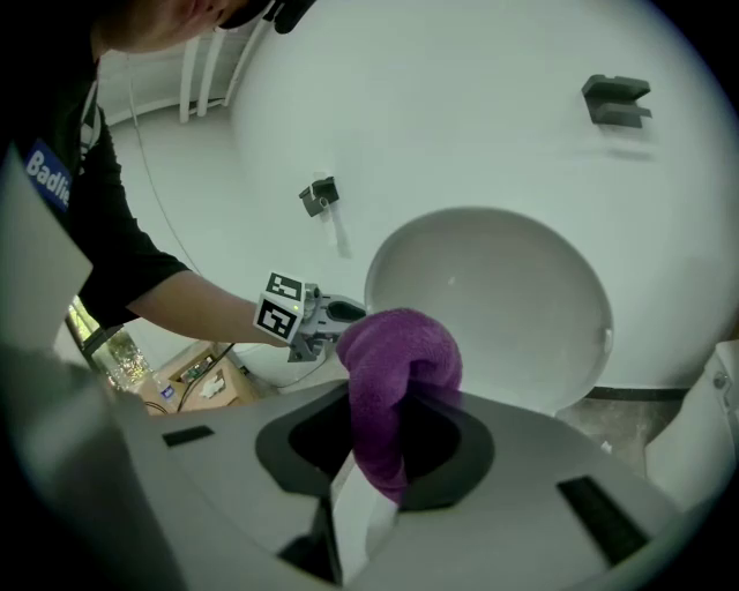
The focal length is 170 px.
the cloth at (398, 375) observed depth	8 cm.
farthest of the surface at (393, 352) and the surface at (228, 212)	The surface at (228, 212).
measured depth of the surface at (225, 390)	57 cm.
